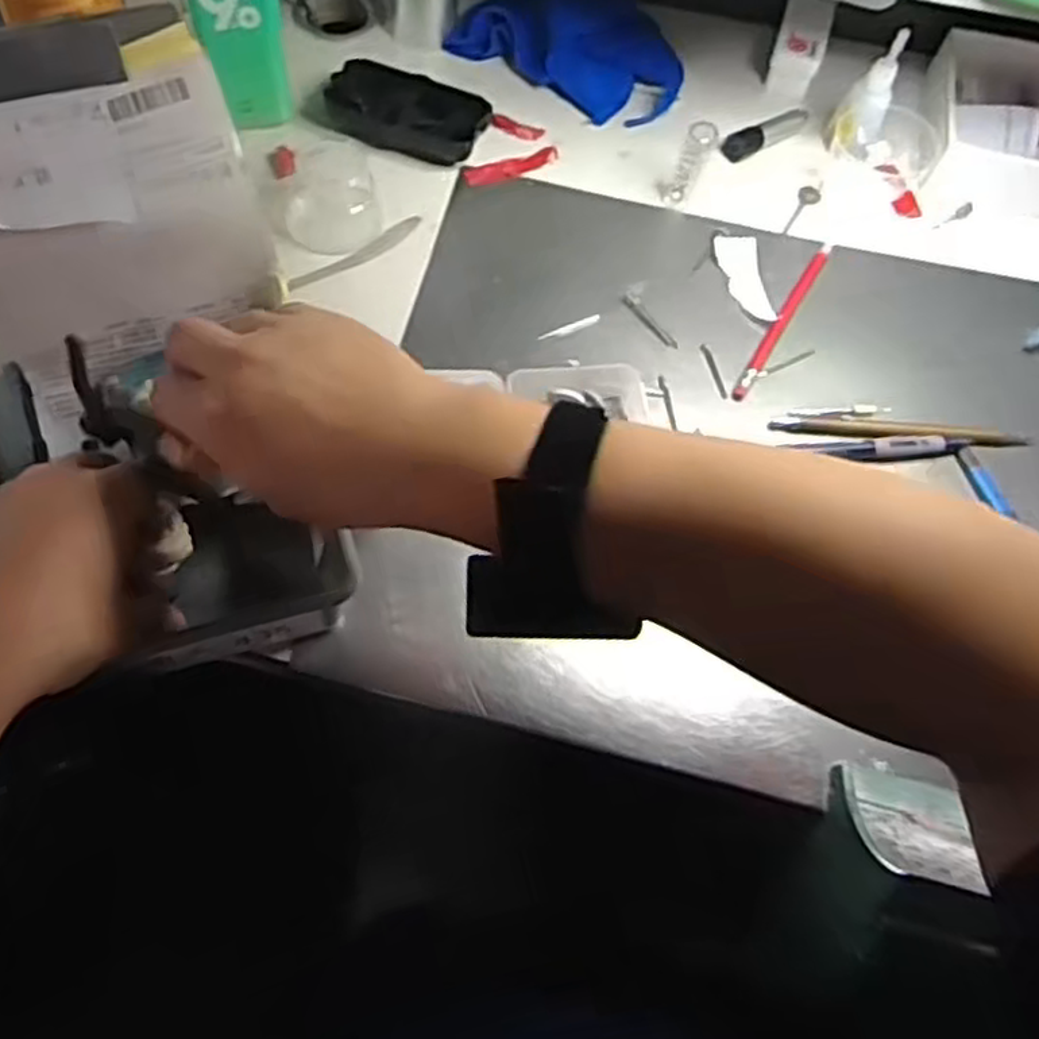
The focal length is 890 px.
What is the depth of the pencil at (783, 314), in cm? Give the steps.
Opposite edges: (825, 245), (736, 401)
Real span parallel to the image plane ≈ 11.1 cm
Apparent span = √((825 − 736)² + (401 − 245)²) = 180 px
Depth = focal length × real span / apparent span = 890 × 11.1 / 180 = 54.9 cm
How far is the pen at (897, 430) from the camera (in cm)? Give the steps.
Opposite edges: (770, 422), (1028, 440)
Real span parallel to the image plane ≈ 14.9 cm
Apparent span = √((1028 − 770)² + (440 − 422)²) = 259 px
Depth = focal length × real span / apparent span = 890 × 14.9 / 259 = 51.2 cm
